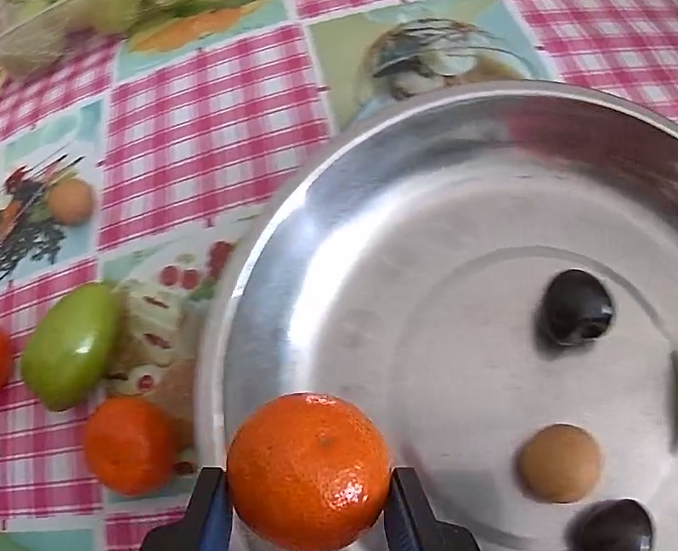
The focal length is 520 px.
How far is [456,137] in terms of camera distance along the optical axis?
205 mm

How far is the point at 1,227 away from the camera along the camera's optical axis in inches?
10.58

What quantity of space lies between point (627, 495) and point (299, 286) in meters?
0.145

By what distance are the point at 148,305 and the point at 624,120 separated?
21.9 centimetres

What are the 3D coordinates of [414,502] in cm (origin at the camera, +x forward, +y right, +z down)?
(9.9, 1.6, 4.6)

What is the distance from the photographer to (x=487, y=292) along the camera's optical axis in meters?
0.196

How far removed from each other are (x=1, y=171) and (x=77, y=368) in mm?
193

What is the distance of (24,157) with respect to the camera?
0.950 ft

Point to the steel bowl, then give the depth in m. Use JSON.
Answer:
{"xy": [475, 140], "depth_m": 0.206}

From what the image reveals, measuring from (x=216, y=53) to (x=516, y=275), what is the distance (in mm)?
213

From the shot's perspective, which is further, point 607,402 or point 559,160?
point 559,160

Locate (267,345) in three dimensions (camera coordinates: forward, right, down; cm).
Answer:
(18.4, -2.6, 2.5)

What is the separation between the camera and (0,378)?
208 mm

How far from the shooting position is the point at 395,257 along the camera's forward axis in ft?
0.679

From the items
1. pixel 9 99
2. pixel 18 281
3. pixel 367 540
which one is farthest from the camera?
pixel 9 99

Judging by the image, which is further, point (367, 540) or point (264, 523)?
point (367, 540)

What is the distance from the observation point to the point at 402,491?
0.339 ft

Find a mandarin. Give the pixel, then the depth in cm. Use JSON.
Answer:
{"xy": [309, 473], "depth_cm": 10.0}

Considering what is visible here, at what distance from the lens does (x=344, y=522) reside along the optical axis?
3.92 inches
